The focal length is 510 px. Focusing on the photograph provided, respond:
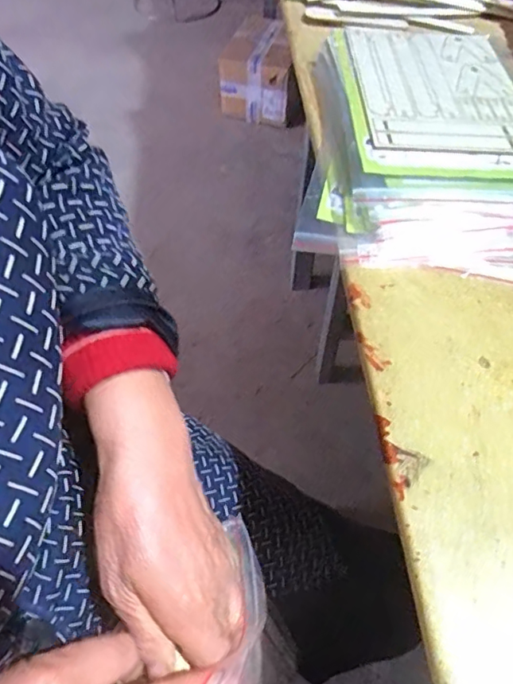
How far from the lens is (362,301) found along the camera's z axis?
310 mm

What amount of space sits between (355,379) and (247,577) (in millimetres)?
773

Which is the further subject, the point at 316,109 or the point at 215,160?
the point at 215,160

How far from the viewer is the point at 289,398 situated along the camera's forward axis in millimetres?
1123

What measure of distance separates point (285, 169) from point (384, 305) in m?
1.22

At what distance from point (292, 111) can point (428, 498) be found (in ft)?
4.88

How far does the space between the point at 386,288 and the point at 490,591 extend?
177mm

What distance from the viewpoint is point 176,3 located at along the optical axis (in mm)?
2032

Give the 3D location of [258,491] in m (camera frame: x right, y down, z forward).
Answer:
(0.002, 0.127, 0.431)

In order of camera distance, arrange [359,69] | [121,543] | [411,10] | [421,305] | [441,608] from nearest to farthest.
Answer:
[441,608] → [121,543] → [421,305] → [359,69] → [411,10]

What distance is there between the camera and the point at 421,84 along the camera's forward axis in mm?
408

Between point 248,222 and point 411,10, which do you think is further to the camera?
point 248,222

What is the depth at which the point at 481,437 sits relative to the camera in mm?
258

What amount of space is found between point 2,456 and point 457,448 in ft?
0.67

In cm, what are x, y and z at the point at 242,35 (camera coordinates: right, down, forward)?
(-3.8, -88.9, 153.1)

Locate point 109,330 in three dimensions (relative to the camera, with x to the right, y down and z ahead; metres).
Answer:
(-0.083, -0.006, 0.299)

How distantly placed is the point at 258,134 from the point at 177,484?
147.0cm

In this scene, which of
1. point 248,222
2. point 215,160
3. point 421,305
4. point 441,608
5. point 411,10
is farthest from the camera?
point 215,160

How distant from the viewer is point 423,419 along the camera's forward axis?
0.865 ft

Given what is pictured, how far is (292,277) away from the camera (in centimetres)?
119.2

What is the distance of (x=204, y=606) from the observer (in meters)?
0.27

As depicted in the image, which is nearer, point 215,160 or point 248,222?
point 248,222

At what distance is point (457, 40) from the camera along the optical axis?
1.530ft
